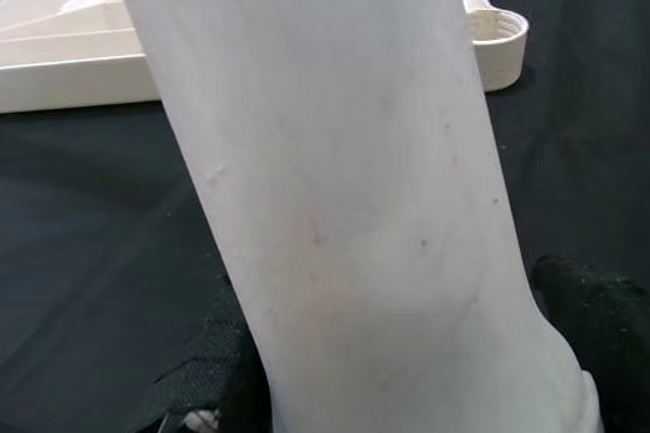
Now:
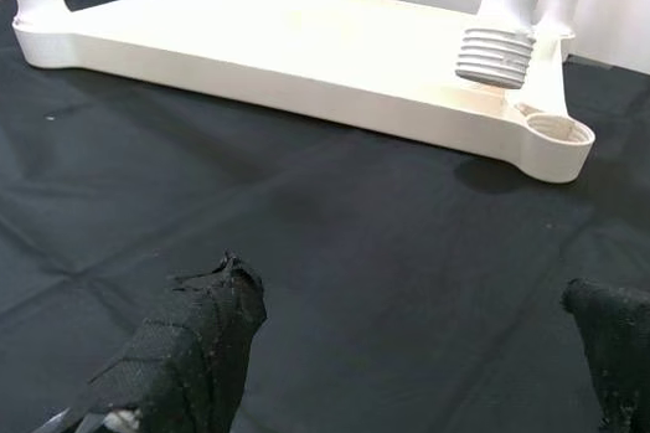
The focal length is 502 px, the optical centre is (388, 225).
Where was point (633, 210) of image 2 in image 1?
[590, 95]
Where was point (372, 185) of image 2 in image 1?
hidden
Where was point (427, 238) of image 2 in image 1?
hidden
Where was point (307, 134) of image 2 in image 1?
hidden
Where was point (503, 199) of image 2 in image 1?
hidden
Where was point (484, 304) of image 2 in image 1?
hidden
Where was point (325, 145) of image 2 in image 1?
hidden
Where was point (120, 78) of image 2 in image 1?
out of view
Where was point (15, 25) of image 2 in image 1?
out of view
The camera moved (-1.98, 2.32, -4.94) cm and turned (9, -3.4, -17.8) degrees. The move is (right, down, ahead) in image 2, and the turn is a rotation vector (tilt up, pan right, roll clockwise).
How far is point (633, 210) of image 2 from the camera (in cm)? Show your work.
Same point in image 1: (590, 95)
Lens distortion: small
With the camera's turn undone = (590, 95) rotated by (-9, 3.4, 17.8) degrees = (640, 245)
Shift in y = 245 − 210 = 35 px
Pixels from centre = 245 − 225 = 20 px
Depth = (focal length × move down − pixels from centre × move ahead) ÷ shift = (502 × 2.32 − 20 × (-4.94)) ÷ 35 = (1164.64 − (-98.8)) ÷ 35 = 1263.44 ÷ 35 = 36.1 cm
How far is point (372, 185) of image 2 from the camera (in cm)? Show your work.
Same point in image 1: hidden, so can't triangulate
Depth ≈ 35.4 cm
